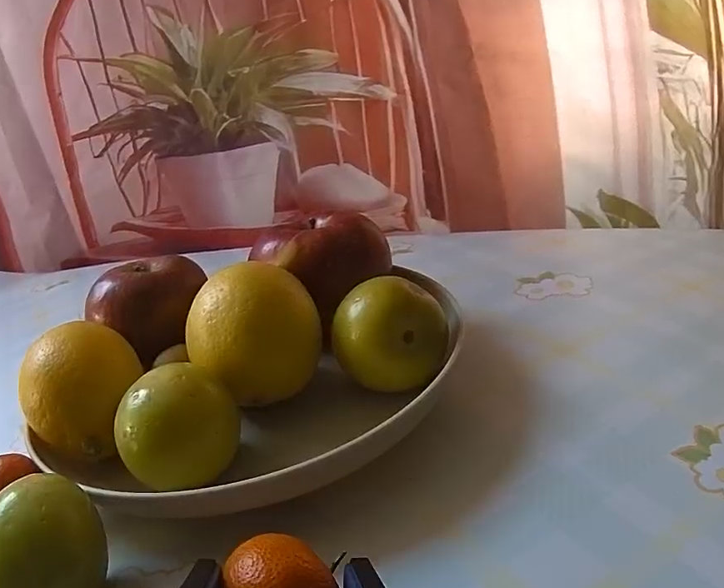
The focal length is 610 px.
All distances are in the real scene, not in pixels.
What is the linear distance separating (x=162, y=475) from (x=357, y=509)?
0.069 meters

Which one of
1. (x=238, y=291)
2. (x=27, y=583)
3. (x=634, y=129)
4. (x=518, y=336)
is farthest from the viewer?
(x=634, y=129)

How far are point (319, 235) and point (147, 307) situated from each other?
0.086 metres

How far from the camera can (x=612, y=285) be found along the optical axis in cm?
34.6

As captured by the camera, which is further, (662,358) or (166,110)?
(166,110)

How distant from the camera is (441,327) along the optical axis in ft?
0.807

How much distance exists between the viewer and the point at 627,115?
1.639 feet

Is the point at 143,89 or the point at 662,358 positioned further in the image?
the point at 143,89

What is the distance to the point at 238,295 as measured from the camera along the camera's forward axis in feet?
0.804

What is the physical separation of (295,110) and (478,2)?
0.646 ft

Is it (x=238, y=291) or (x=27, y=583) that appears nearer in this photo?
(x=27, y=583)

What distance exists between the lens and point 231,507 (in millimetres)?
187

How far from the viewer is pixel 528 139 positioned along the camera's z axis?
537 millimetres

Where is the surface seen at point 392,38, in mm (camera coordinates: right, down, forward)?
(32, -227, 520)

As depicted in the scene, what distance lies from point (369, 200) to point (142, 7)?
11.81 inches

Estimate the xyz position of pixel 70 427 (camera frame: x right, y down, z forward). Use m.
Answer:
(-0.114, 0.050, 0.222)

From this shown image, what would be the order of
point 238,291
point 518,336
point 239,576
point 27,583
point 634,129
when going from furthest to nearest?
point 634,129, point 518,336, point 238,291, point 27,583, point 239,576

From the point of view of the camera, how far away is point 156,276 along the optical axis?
0.942 ft

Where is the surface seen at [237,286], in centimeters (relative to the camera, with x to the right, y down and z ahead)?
(-5.0, -0.3, 24.7)

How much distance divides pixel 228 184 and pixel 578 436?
482mm

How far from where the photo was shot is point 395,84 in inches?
21.18

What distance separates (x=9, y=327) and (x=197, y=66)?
304mm

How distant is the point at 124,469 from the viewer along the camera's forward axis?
9.06 inches
